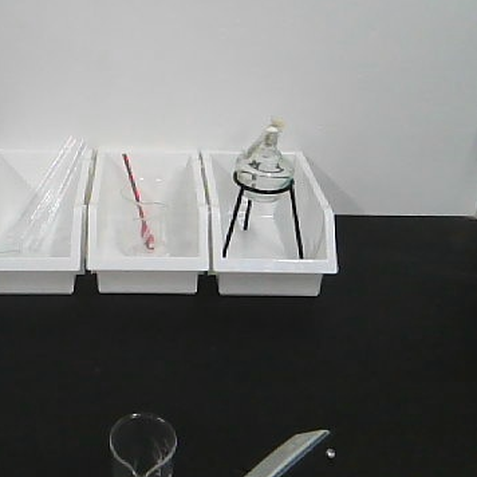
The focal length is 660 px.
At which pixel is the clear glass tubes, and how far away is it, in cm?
(51, 198), 99.8 cm
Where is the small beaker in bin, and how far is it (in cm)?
(154, 212), 100.1 cm
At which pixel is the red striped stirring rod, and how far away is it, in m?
(149, 239), 0.960 m
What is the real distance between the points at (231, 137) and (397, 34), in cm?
27.8
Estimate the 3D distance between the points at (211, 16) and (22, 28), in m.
0.267
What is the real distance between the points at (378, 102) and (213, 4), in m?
0.291
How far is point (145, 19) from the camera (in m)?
0.930
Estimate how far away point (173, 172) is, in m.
1.012
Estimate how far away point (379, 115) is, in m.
0.989
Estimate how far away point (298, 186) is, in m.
0.945
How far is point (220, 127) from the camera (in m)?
0.991
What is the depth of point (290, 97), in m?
0.973
